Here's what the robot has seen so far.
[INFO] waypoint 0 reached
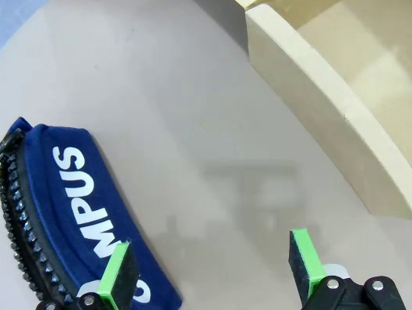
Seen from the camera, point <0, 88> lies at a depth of 315mm.
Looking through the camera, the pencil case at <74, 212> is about 199mm away.
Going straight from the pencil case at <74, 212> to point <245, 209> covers 144mm.
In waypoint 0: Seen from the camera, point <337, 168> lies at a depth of 236mm.
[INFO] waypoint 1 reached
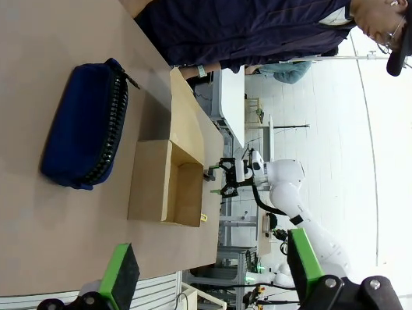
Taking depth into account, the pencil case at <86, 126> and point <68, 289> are 273mm apart.
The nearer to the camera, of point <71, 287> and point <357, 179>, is point <71, 287>.
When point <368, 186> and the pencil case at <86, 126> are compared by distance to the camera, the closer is the pencil case at <86, 126>.
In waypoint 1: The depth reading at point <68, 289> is 400mm.
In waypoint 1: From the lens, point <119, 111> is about 407mm away.
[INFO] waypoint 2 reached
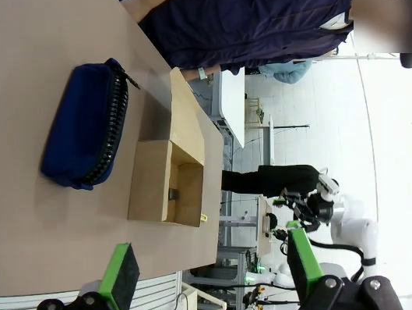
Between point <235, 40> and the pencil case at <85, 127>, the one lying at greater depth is point <235, 40>.
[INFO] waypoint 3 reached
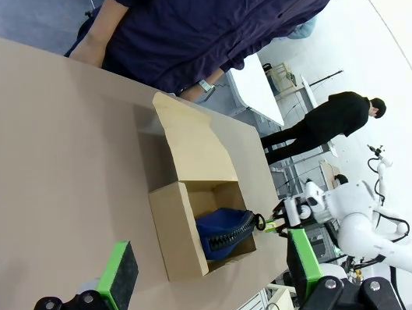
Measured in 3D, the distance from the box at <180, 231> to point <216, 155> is 236mm.
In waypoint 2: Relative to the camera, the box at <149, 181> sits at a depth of 604mm.
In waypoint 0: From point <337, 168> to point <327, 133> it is 48mm.
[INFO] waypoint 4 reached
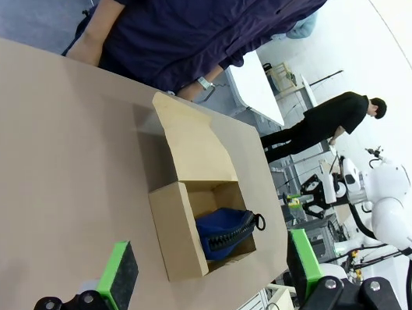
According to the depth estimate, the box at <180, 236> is 509mm from the camera.
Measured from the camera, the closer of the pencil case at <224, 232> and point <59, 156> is point <59, 156>.
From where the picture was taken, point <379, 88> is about 3504mm away.
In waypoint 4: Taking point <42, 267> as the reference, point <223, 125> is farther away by 625mm.
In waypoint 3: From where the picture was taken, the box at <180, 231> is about 510mm away.
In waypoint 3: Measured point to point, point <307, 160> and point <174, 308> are 3690mm apart.
